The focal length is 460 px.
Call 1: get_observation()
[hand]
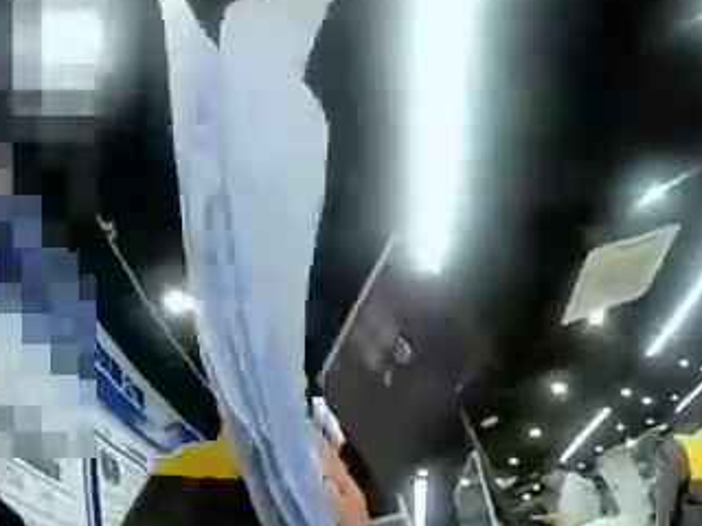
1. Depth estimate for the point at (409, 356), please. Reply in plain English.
I'd estimate 0.97 metres.
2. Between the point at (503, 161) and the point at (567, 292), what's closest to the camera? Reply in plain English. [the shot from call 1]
The point at (503, 161), by the look of it.
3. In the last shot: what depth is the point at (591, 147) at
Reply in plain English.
2.62 metres.
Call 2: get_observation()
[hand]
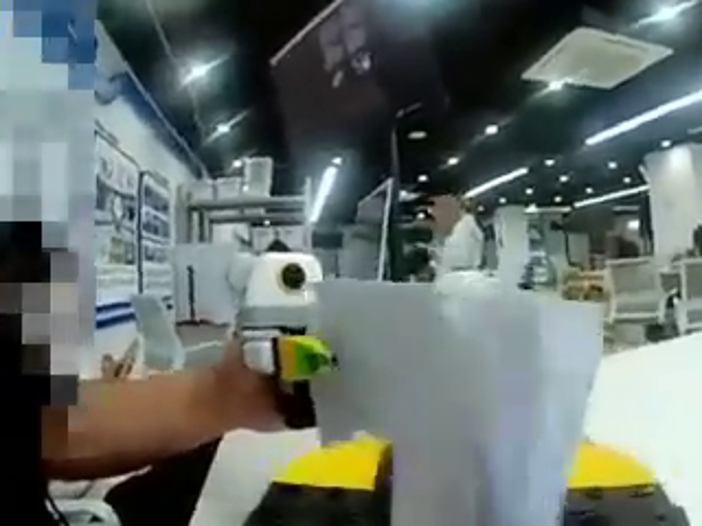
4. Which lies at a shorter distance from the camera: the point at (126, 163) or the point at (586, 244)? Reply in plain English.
That's the point at (126, 163).
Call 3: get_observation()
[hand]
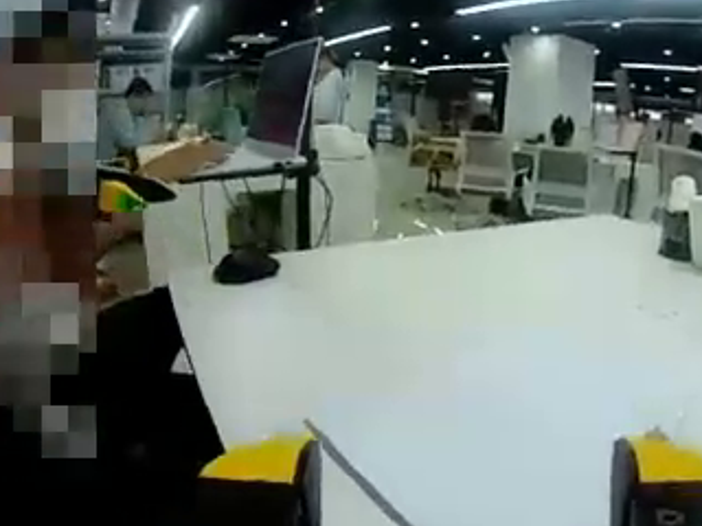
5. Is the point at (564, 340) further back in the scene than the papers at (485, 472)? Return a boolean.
true
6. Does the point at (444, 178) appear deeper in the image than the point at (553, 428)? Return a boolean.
true
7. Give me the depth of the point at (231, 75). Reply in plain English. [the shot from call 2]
Approximately 3.82 metres.
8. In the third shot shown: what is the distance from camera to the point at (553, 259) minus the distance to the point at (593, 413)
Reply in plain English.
0.44 metres more distance.
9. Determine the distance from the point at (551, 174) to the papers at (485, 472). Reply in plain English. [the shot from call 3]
Looks like 3.16 metres.
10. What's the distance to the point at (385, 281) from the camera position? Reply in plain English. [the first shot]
That's 1.02 metres.
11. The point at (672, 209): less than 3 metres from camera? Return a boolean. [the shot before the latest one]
false
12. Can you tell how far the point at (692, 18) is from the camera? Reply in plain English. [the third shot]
About 3.65 metres from the camera.
